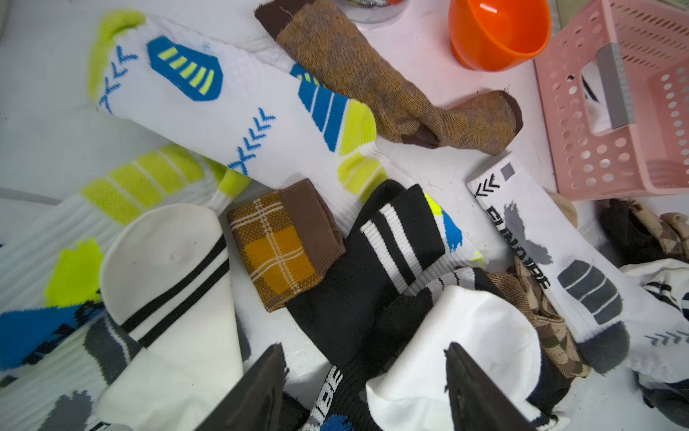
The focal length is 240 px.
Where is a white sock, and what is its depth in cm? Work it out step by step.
Pixel: (288, 132)
Edge pixels: (226, 165), (276, 68)
Size in pixels = sqrt((276 - 226)^2 + (165 - 68)^2) = 109 px
True size: about 8.3 cm
Distance from the camera = focal length * true size / size in pixels = 240 * 8.3 / 109 = 18.3 cm
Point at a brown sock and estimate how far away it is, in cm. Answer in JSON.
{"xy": [309, 27], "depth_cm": 18.8}
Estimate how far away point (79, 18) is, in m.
0.174
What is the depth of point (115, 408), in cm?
14.0
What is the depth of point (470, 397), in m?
0.079
